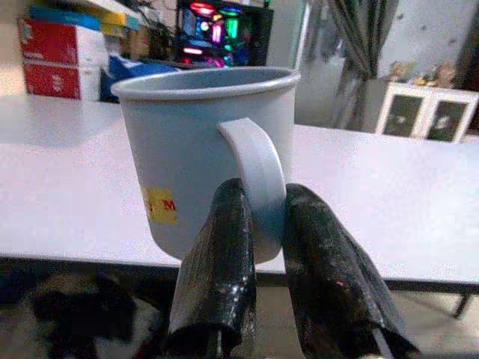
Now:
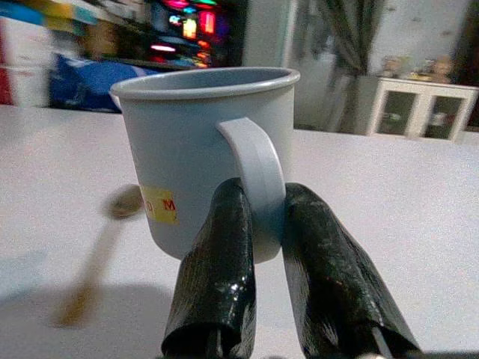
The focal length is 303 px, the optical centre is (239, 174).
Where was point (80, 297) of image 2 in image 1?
hidden
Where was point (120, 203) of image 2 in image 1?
hidden
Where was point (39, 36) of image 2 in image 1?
[97, 40]
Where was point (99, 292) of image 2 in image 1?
hidden
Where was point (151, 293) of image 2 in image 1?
hidden
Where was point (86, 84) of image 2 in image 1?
hidden
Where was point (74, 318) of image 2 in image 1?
hidden
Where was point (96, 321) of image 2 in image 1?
hidden
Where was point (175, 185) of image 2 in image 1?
moved
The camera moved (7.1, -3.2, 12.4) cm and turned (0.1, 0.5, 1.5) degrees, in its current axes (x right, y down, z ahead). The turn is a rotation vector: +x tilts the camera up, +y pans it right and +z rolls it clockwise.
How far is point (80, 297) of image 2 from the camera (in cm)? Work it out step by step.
Same point in image 1: hidden, so can't triangulate
Depth ≈ 17.7 cm
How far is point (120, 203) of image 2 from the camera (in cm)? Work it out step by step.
Same point in image 1: hidden, so can't triangulate
Depth ≈ 28.5 cm
